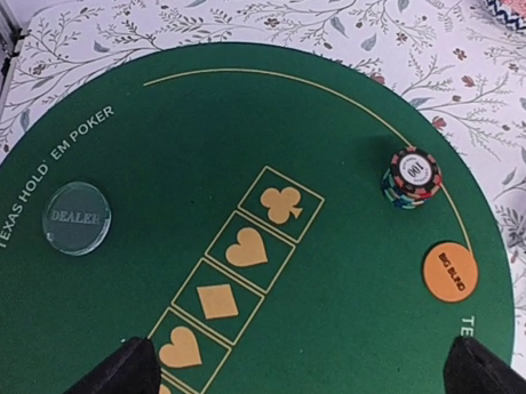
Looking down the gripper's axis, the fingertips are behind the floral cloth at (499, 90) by 32.3 centimetres.
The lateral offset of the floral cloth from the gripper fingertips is 21.7 centimetres right.
